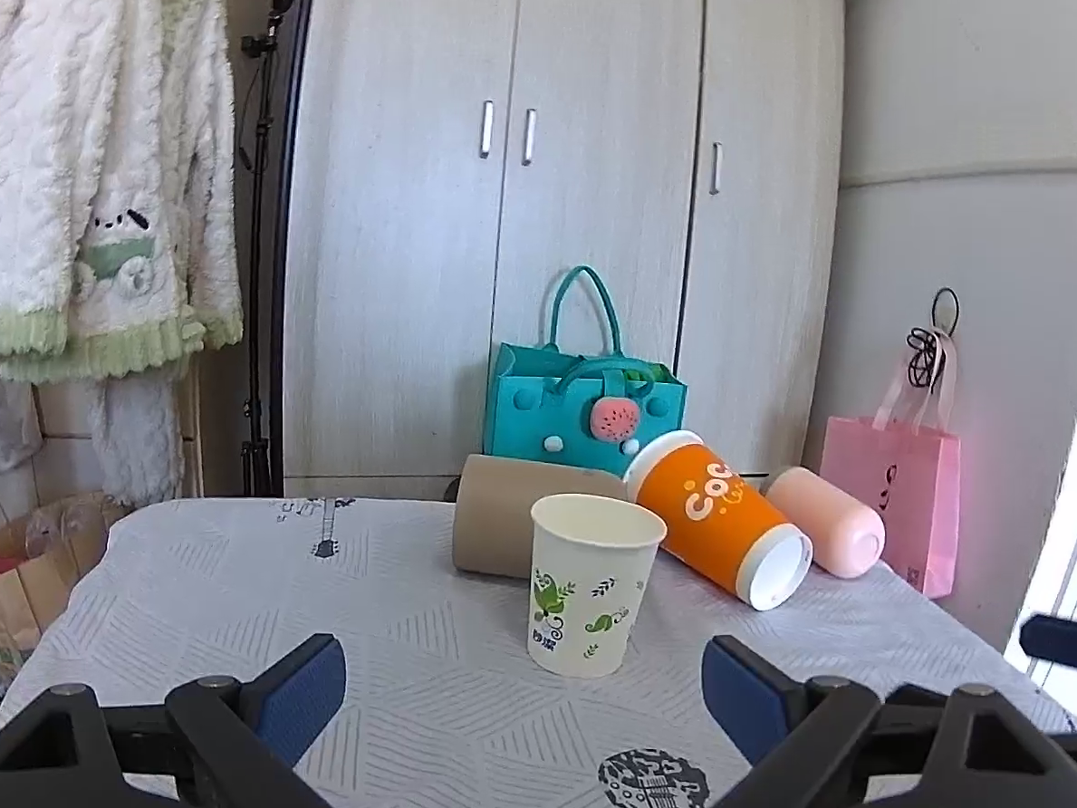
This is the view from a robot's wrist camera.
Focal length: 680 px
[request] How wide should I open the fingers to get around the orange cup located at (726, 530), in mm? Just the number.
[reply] 70
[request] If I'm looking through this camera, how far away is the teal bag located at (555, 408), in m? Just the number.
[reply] 0.963
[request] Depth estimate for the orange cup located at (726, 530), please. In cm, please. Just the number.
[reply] 42.3
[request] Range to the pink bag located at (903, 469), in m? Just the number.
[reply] 0.963
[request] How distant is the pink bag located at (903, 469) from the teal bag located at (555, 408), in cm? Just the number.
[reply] 57.5
